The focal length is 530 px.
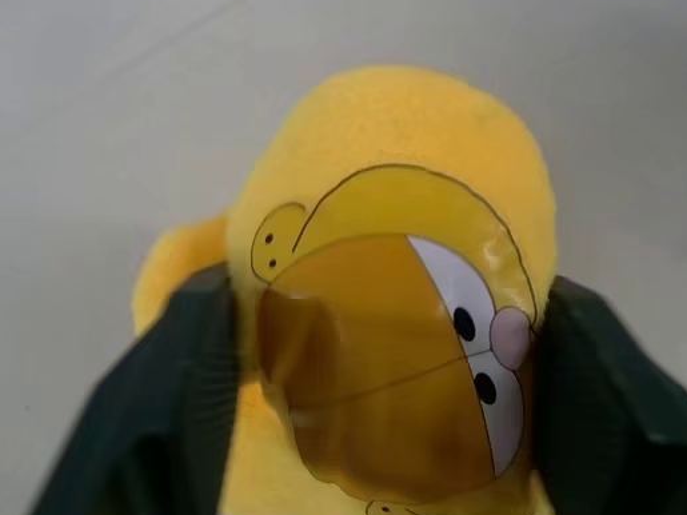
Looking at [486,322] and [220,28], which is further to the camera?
[220,28]

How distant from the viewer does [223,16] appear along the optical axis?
0.254 metres

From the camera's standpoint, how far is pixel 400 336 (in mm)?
79

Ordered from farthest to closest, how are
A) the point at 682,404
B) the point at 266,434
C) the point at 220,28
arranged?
the point at 220,28
the point at 266,434
the point at 682,404

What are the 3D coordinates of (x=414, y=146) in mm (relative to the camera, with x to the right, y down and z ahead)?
(11, -17, 82)

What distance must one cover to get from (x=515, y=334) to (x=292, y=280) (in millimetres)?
35

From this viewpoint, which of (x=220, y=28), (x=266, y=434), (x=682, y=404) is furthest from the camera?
(x=220, y=28)

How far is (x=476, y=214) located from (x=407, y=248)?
0.012 m

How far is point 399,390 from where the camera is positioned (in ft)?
0.263

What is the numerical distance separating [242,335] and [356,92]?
0.150ft

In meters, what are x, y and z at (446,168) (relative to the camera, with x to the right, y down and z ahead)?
(0.016, -0.014, 0.081)

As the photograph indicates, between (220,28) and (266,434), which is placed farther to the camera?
(220,28)

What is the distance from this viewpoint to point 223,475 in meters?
0.079

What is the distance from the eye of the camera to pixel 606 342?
6.9 cm

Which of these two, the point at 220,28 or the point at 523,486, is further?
the point at 220,28

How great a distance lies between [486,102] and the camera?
0.087 m

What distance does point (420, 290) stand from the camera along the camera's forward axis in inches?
3.12

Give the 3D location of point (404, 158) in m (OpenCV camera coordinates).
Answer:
(0.009, -0.015, 0.081)

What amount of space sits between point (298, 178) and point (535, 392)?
0.165 feet

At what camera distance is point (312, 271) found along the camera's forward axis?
0.083 meters

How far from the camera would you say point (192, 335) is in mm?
71

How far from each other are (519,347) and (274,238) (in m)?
0.042
